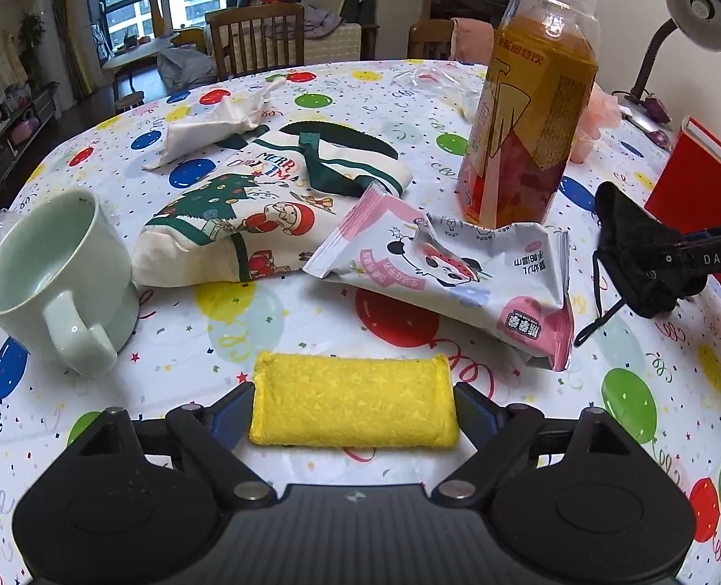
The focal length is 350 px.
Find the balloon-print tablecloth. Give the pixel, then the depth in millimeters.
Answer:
[283,319], 180 millimeters

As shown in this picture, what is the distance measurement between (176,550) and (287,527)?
0.062 ft

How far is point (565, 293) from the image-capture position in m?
0.148

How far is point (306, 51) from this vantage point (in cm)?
143.7

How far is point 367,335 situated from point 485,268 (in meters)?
0.072

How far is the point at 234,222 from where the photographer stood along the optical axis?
15.8 cm

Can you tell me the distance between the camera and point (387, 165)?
23.5 centimetres

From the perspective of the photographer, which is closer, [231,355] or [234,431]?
[234,431]

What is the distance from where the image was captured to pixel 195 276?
0.177 metres

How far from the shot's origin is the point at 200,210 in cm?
15.9

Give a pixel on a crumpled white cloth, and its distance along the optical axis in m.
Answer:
(208, 128), 0.259 m

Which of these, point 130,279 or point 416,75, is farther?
point 416,75

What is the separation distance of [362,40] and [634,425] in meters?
2.083

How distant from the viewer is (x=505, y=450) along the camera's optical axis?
2.71 inches

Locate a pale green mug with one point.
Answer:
(54, 272)

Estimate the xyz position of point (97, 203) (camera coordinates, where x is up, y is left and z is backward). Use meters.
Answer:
(0.043, 0.123, -0.127)

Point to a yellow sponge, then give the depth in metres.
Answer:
(353, 404), 0.134 metres

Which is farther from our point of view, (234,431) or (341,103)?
(341,103)

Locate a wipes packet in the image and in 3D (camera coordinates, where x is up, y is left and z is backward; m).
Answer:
(451, 272), at (0.010, -0.043, -0.162)

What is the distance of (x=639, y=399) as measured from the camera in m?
0.152

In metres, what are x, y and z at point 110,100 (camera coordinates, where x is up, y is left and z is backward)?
(1.956, 2.492, -2.433)

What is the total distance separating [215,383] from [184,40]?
4.185 m
